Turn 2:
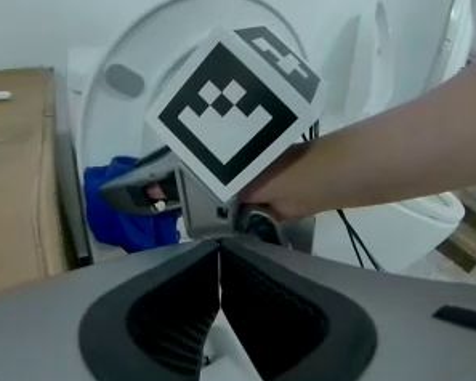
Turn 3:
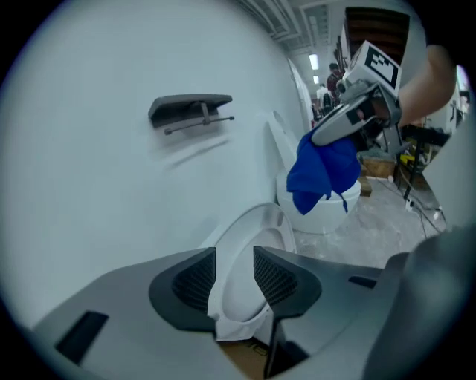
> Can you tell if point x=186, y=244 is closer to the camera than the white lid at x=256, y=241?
nope
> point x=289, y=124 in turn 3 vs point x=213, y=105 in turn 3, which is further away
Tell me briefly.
Point x=289, y=124 in turn 3 is farther.
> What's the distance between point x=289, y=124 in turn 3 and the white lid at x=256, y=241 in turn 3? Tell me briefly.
The distance is about 1.556 m.
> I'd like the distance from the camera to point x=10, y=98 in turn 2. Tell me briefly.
Depth: 0.244 m.
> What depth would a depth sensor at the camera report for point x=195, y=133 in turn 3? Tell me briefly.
I'd estimate 0.379 m.
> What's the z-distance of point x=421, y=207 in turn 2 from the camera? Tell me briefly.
It's 0.739 m away.
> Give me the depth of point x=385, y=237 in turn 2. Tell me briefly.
Its depth is about 0.854 m.
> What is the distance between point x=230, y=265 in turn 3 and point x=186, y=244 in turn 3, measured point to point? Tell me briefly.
Best guess: 0.293 m.
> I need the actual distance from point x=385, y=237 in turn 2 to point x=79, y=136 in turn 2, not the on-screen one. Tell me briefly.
~0.975 m
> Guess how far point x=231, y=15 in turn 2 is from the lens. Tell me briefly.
Estimated at 0.226 m.
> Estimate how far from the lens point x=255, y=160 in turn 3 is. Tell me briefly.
It's about 0.690 m away.
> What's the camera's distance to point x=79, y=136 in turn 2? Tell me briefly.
The depth is 0.201 m.
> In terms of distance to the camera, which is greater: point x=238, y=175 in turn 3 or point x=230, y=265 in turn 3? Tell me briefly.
Point x=238, y=175 in turn 3, it's more distant.
